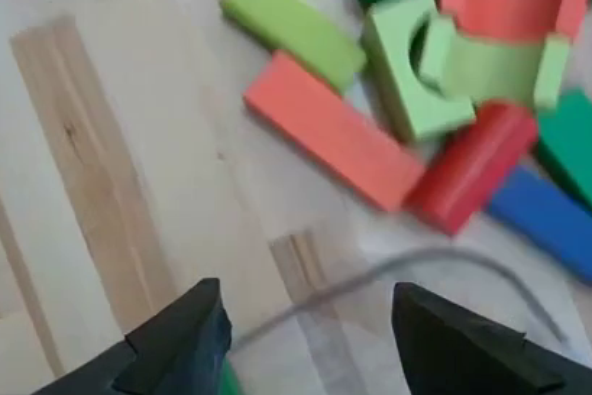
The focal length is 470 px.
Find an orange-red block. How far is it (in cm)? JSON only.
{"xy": [287, 96], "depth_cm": 22.1}
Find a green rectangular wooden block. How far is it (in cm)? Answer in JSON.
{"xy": [589, 164], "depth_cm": 21.2}
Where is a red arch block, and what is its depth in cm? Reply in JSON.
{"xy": [502, 9], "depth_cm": 21.5}
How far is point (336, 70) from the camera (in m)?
0.220
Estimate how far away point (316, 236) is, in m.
0.238
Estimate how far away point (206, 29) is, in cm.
23.9
